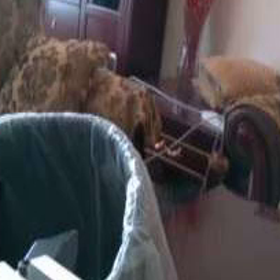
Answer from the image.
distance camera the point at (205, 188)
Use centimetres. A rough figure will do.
220 cm
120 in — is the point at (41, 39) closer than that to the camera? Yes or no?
yes
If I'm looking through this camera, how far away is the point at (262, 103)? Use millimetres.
2002 mm
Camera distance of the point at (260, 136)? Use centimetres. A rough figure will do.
195 cm
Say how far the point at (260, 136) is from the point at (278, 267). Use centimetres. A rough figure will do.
83 cm
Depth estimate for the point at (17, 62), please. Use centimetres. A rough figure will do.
193 cm
